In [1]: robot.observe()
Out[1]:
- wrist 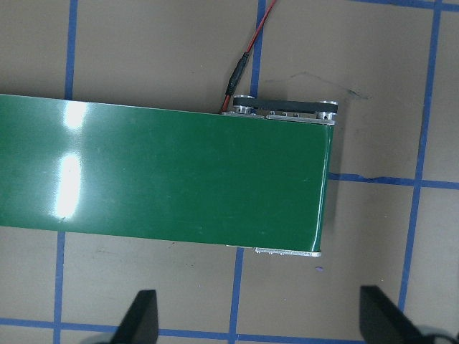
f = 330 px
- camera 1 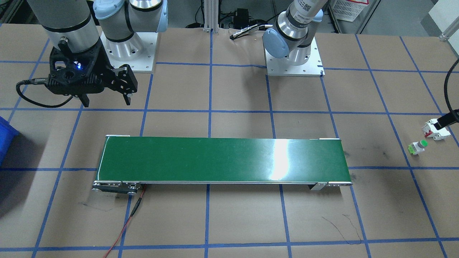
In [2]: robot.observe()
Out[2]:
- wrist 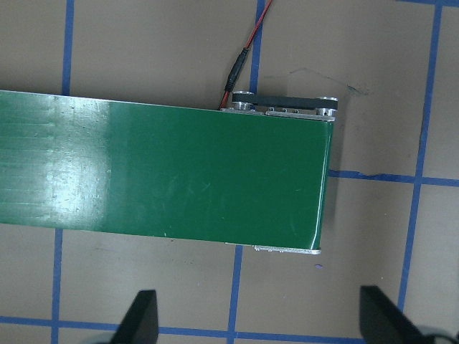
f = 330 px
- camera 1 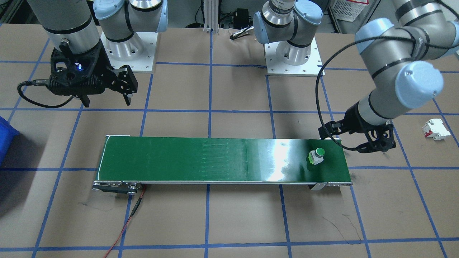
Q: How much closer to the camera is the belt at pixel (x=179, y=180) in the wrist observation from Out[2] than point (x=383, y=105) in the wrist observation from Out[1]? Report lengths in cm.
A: 6.5
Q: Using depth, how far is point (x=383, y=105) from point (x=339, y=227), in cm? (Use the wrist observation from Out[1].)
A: 17.8
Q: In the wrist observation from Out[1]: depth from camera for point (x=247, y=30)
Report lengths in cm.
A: 43.4
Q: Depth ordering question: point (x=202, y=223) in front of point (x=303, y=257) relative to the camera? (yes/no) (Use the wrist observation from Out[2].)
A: Yes.
